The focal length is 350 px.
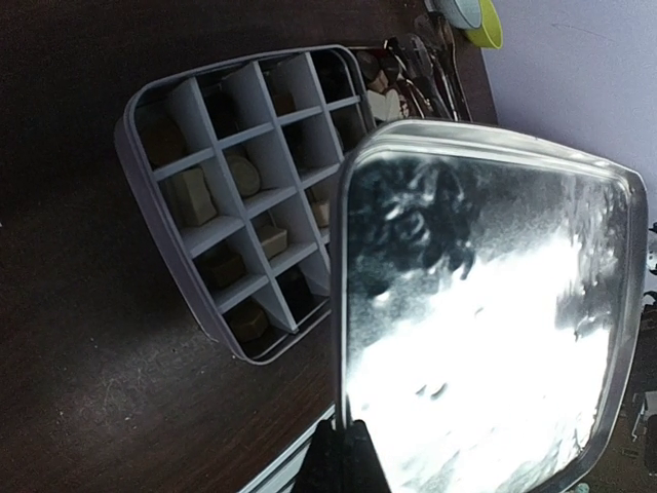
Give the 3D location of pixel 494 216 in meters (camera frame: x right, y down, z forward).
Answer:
(0.056, -0.015, 0.114)

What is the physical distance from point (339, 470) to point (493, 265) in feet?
0.283

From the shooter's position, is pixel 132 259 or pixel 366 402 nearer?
pixel 366 402

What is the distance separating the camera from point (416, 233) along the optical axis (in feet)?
0.339

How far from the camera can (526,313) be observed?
12.5cm

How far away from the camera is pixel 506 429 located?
129 millimetres

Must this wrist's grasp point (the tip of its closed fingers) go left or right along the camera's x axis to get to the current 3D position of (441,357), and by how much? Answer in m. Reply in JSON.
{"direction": "right", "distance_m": 0.035}

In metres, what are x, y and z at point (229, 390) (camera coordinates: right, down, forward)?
(-0.087, 0.108, 0.257)

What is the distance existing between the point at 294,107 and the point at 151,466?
298 millimetres

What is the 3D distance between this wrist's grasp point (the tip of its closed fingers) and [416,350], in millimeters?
37

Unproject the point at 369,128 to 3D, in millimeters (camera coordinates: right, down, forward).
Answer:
(26, -107, 275)

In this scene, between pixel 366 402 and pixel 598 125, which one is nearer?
pixel 366 402

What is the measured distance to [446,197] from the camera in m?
0.106

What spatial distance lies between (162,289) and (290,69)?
0.181 meters

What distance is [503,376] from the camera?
124 millimetres

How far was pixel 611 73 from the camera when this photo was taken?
43.7 cm

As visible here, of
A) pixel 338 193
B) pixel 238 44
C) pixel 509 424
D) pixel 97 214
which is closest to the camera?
pixel 338 193

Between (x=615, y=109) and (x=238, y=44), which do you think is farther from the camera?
(x=615, y=109)

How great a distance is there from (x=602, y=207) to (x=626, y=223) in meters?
0.029

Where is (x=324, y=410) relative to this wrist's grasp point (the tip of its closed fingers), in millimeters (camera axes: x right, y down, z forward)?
(-14, 106, 242)

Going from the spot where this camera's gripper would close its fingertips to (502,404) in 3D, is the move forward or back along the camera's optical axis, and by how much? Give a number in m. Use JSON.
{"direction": "forward", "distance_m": 0.032}

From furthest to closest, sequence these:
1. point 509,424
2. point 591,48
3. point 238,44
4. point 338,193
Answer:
point 591,48 → point 238,44 → point 509,424 → point 338,193

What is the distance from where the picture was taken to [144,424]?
20.6 cm

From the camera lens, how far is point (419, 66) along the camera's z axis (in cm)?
32.5

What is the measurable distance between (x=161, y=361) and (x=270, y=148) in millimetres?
166

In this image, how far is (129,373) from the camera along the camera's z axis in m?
0.199

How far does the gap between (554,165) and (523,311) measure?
64mm
